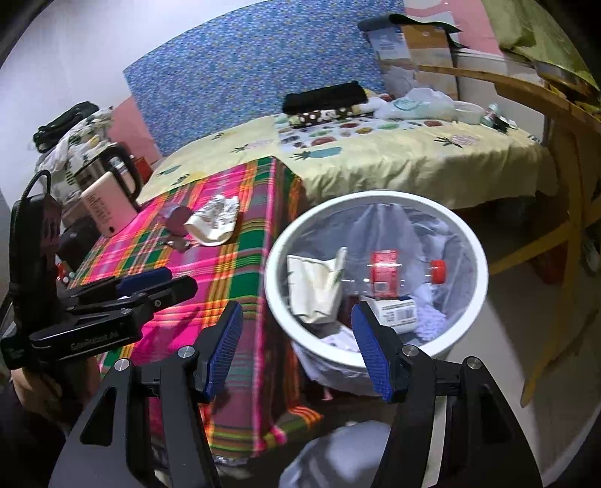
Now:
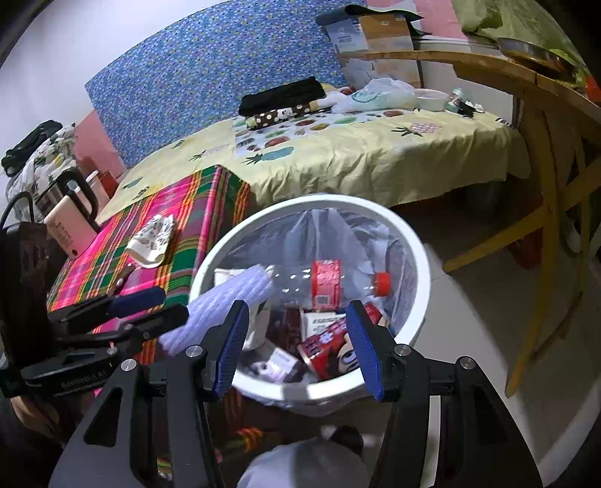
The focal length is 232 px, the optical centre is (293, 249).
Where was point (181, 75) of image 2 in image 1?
[224, 69]
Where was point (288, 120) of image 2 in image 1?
[331, 121]
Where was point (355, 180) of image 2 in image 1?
[401, 184]
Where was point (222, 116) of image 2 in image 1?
[263, 112]
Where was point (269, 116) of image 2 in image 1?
[312, 116]
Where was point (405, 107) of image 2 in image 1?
[443, 118]
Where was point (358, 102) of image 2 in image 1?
[400, 109]
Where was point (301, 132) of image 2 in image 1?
[346, 134]
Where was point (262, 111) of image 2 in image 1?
[306, 111]
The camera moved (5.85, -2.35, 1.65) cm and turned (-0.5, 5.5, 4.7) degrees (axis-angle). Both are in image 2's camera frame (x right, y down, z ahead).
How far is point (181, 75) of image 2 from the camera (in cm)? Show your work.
Match in image 1: (224, 69)
Lens distortion: too large to triangulate
Estimated depth ≈ 97.6 cm
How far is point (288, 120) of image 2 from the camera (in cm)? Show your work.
Match in image 1: (331, 121)
Lens distortion: too large to triangulate
Estimated depth ≈ 95.2 cm
